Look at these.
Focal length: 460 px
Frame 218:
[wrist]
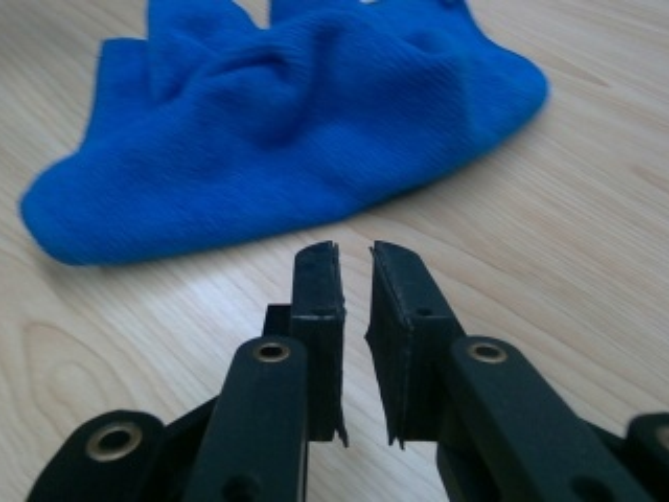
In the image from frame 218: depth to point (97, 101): 19.9 cm
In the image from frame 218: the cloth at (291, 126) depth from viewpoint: 17.0 cm
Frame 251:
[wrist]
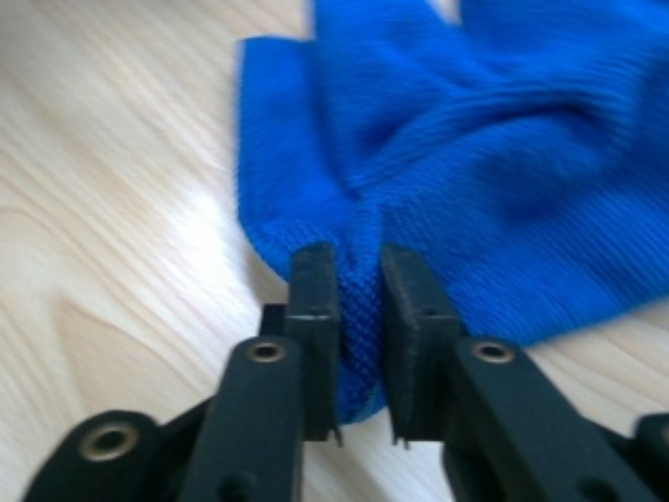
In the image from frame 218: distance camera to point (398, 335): 7.9 cm
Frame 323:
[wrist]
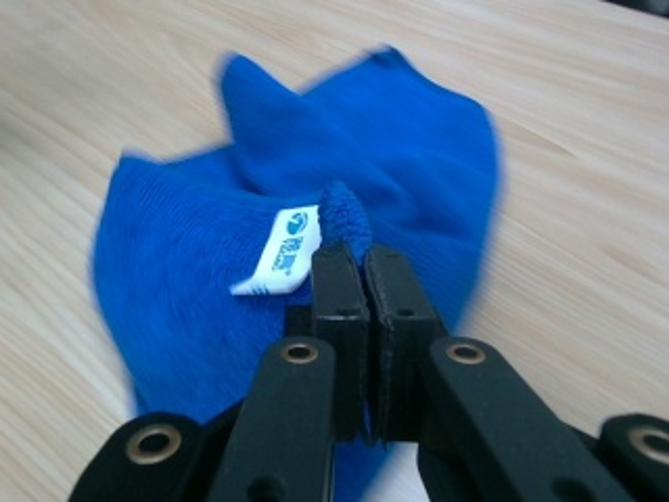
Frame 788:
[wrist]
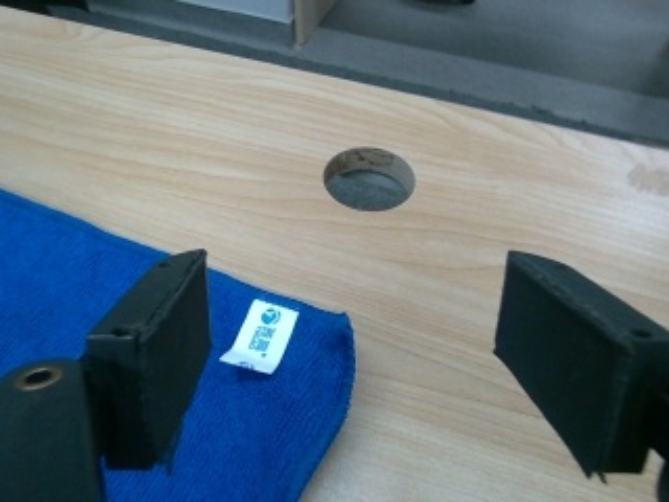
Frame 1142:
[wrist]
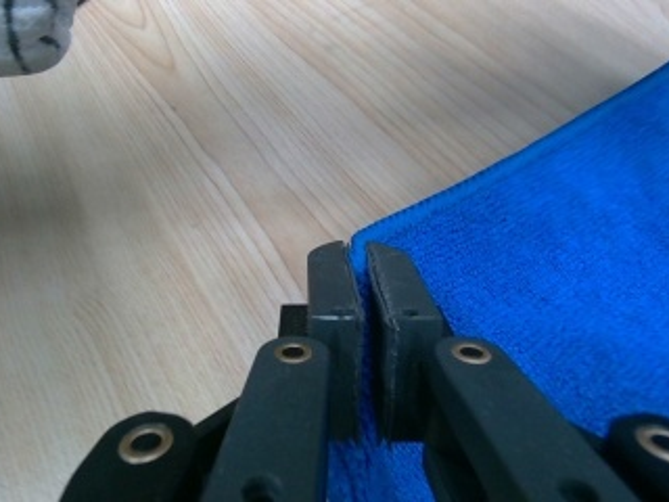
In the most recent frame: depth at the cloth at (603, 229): 17.1 cm
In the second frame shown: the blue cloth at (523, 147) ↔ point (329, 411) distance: 6.7 cm
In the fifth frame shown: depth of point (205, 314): 14.5 cm
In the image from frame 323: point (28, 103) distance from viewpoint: 26.0 cm
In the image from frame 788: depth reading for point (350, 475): 16.0 cm
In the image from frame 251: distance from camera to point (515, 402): 5.8 cm
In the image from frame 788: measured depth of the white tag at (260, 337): 18.6 cm
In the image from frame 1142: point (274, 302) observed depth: 14.8 cm
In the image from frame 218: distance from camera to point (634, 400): 14.8 cm
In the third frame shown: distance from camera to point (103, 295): 17.9 cm
